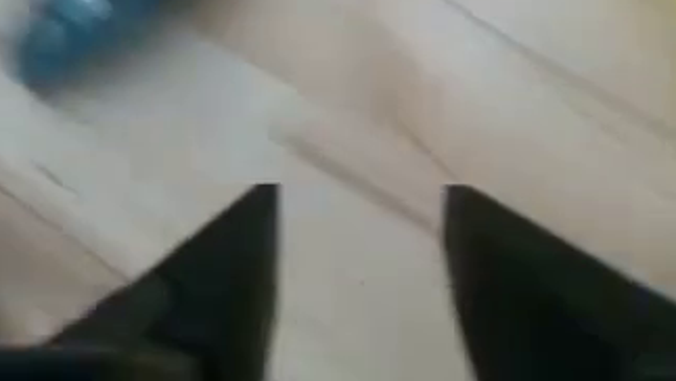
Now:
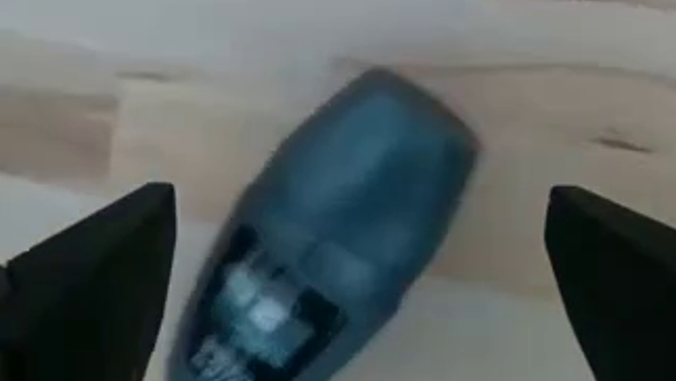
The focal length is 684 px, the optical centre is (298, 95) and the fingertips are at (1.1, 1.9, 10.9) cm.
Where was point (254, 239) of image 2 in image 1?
out of view
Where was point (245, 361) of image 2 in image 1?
[65, 24]
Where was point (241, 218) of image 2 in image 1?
out of view
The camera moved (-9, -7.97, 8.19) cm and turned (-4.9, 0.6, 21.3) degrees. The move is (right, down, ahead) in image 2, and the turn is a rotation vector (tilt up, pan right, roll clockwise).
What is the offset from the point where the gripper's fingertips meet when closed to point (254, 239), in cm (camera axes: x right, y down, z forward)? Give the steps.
Match in image 1: out of view, so can't triangulate
Estimated depth ≈ 16.0 cm
Right of the camera = (x − centre x) × depth ÷ focal length = (254 − 298) × 16.0 ÷ 684 = -1.0 cm
Down from the camera = (y − centre y) × depth ÷ focal length = (239 − 95) × 16.0 ÷ 684 = 3.4 cm
From the fingertips = (right, down, depth) − fingertips = (-1.0, 3.4, 16.0) − (1.1, 1.9, 10.9) = (-2.1, 1.5, 5.1) cm
Would the fingertips close on that exact spot? no
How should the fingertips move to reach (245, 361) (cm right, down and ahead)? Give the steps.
Match in image 1: (65, 24)
Lens distortion: small
With the camera's turn undone = (65, 24) rotated by (4.9, -0.6, -21.3) degrees = (35, 58)
Disparity in y = 58 − 361 = -303 px
Pixels from centre = 58 − 95 = -37 px
Depth = (focal length × move down − pixels from centre × move ahead) ÷ disparity = (684 × (-7.97) − (-37) × 8.19) ÷ (-303) = (-5451.48 − (-303.03)) ÷ (-303) = -5148.45 ÷ (-303) = 17.0 cm
Right of the camera = (x − centre x) × depth ÷ focal length = (245 − 298) × 17.0 ÷ 684 = -1.3 cm
Down from the camera = (y − centre y) × depth ÷ focal length = (361 − 95) × 17.0 ÷ 684 = 6.6 cm
From the fingertips = (right, down, depth) − fingertips = (-1.3, 6.6, 17.0) − (1.1, 1.9, 10.9) = (-2.4, 4.7, 6.1) cm
Would the fingertips close on that exact spot? no
